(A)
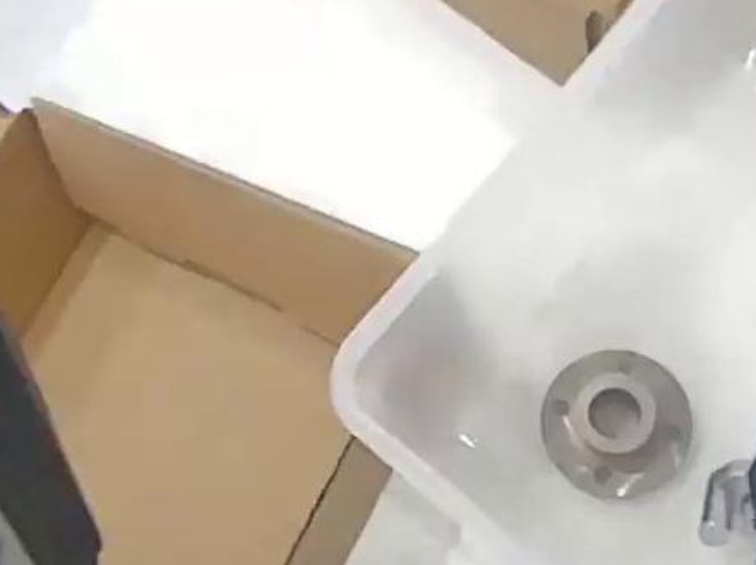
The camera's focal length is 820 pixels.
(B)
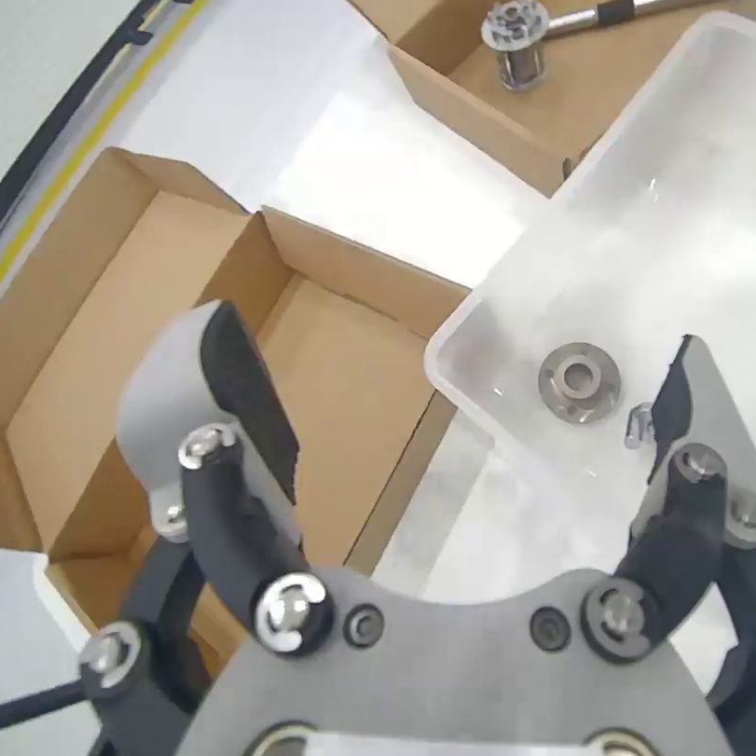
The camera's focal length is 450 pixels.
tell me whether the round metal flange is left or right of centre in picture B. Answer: right
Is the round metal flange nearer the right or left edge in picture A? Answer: right
